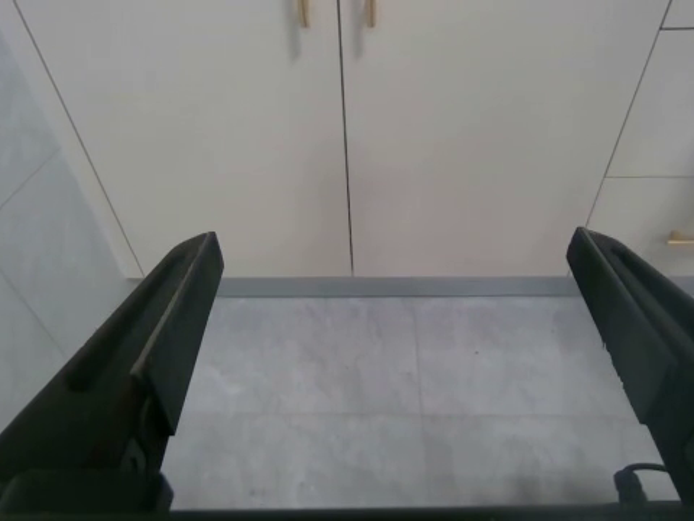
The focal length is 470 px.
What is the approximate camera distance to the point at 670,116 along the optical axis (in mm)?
659

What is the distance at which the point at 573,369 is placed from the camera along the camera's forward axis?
847 millimetres

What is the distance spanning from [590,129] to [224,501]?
76.9 centimetres

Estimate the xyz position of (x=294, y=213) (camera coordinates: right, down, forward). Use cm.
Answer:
(-8.9, -8.0, 81.0)

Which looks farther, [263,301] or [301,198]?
[263,301]

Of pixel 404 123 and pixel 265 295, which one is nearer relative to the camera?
pixel 404 123

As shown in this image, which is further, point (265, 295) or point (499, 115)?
point (265, 295)

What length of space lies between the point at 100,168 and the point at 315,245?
36.9 cm

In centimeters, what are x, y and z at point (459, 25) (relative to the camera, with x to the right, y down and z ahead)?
(14.2, -29.8, 59.1)

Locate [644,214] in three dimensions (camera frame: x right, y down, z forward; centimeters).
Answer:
(50.7, -7.8, 78.0)

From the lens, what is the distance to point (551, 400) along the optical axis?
80.2 cm

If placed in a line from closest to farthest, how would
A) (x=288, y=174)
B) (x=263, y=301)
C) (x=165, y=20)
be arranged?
(x=165, y=20), (x=288, y=174), (x=263, y=301)

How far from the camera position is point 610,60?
0.611 metres

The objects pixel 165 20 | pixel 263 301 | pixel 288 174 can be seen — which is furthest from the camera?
pixel 263 301

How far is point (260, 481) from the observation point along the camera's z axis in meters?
0.709

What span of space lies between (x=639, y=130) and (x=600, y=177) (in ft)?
0.286

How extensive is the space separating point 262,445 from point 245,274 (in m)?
0.320

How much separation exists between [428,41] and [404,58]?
0.038 m

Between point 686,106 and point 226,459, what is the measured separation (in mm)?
860

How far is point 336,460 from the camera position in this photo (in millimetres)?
731

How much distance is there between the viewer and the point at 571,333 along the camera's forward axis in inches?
35.95

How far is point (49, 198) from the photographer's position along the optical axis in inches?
27.33

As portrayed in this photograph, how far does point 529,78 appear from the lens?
2.077ft
